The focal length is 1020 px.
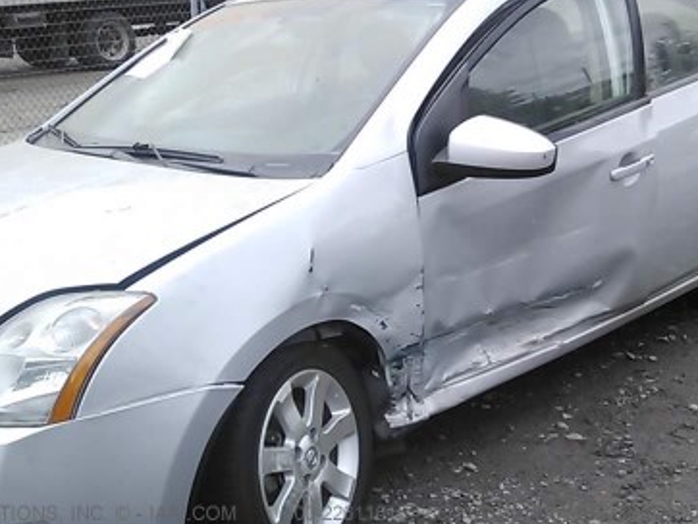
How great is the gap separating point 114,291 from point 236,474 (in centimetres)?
54

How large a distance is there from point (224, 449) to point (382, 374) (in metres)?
0.65

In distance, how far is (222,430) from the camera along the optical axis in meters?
2.46

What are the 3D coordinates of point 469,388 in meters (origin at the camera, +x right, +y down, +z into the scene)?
(0.37, 0.39, 3.19)

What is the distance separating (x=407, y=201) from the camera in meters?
2.93

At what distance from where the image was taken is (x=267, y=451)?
2.57 meters

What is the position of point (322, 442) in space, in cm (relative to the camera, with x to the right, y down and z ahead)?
(-7, 49, 274)

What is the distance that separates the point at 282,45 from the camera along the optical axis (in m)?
3.54

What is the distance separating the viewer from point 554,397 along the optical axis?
3.92m

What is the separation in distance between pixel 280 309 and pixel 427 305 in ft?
2.00

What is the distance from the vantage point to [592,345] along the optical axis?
443 cm

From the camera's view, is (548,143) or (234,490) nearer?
(234,490)

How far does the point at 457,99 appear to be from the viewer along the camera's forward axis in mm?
3139

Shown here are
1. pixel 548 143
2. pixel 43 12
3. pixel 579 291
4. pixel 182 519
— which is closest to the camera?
pixel 182 519

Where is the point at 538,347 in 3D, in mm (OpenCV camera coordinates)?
(629, 287, 3446)

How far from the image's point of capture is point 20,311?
7.55 feet

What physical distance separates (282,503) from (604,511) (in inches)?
42.5

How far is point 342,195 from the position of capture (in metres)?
2.78

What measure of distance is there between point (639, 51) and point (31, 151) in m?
2.25

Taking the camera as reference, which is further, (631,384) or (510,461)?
(631,384)

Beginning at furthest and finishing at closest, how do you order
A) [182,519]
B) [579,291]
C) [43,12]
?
[43,12]
[579,291]
[182,519]

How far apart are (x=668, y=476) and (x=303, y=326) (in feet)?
4.76

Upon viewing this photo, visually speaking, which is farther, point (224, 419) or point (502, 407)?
point (502, 407)
